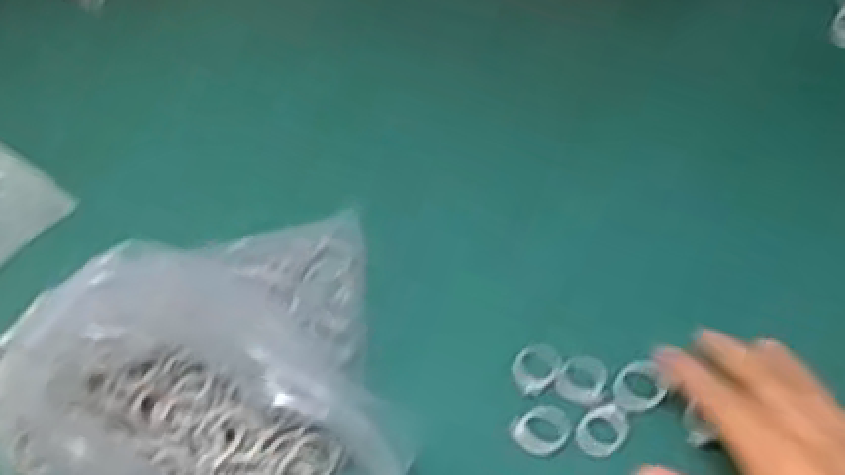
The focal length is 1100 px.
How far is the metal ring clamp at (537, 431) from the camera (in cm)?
50.6
